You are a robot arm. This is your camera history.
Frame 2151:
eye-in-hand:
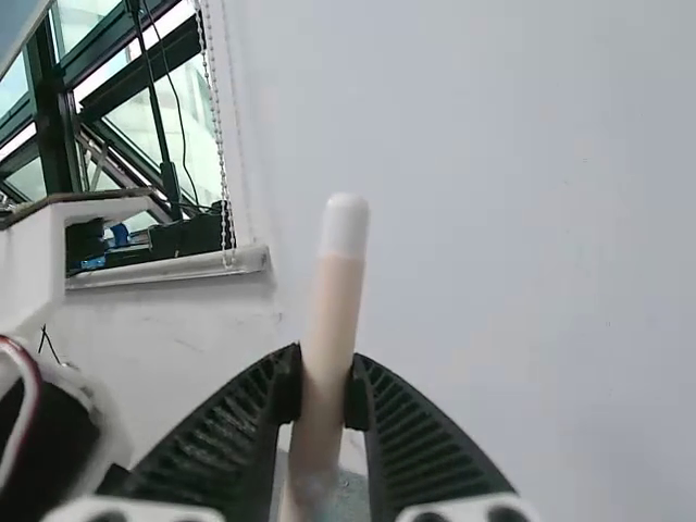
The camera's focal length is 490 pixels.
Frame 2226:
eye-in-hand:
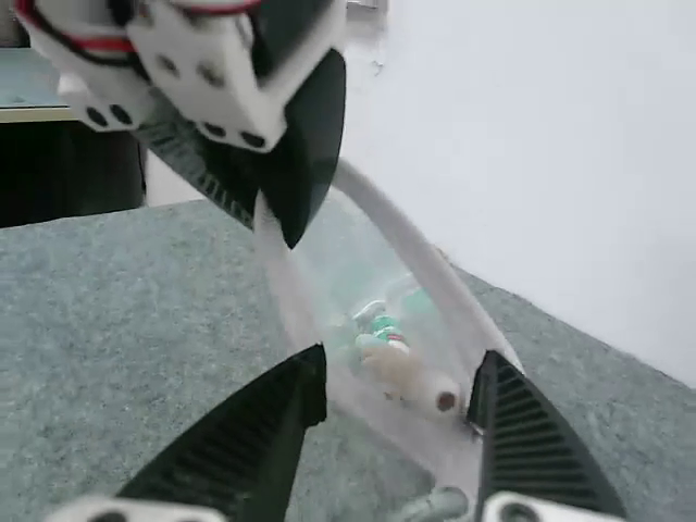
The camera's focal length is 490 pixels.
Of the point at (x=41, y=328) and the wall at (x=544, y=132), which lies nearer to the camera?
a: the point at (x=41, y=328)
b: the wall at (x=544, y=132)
a
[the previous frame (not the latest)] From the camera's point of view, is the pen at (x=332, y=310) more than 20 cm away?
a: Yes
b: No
b
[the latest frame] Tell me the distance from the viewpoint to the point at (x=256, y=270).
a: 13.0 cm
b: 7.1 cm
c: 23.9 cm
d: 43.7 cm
d
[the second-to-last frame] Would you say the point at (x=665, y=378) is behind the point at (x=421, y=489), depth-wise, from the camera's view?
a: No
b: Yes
b
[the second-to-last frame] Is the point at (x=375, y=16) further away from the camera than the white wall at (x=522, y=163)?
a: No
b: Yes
b
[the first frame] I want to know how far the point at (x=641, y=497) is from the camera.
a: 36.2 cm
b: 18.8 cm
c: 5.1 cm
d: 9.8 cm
a
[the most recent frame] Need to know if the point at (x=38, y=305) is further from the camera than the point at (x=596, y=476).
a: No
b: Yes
b
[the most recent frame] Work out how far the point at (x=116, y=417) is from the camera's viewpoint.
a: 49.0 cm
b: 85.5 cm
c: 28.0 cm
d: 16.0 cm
c
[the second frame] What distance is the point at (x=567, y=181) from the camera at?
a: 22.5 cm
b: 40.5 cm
b
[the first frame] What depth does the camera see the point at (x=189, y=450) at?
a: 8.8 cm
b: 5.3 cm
a
